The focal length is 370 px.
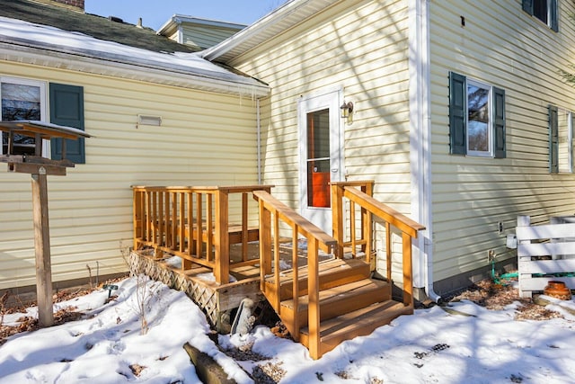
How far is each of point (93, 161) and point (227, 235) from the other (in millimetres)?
2714

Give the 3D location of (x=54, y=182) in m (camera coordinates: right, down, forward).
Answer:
(-2.96, -0.13, 4.67)

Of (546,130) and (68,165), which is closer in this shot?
(68,165)

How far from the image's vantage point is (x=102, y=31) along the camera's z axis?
6840mm

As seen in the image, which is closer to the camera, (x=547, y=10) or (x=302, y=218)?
(x=302, y=218)

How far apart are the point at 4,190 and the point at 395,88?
187 inches

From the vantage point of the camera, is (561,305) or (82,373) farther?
(561,305)

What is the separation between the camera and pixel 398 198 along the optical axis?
14.1ft

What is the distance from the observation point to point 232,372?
2.50 meters

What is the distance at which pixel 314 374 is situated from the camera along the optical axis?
265 centimetres

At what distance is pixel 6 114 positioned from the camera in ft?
14.4

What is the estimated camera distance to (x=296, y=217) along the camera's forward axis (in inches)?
123

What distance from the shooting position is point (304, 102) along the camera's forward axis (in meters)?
5.59

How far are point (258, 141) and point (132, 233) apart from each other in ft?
8.55

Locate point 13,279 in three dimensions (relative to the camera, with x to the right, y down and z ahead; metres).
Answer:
(-3.27, 1.04, 4.39)

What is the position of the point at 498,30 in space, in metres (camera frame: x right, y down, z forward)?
(3.09, -2.37, 5.39)

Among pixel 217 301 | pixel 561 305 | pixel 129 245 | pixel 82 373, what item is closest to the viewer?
pixel 82 373

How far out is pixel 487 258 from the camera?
199 inches

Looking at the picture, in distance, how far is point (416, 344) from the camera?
3076mm

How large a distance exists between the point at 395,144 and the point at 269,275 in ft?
6.95

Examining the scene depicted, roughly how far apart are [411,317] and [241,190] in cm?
205

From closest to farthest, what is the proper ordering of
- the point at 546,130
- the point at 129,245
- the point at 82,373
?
the point at 82,373 < the point at 129,245 < the point at 546,130

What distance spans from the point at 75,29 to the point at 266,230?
5469mm
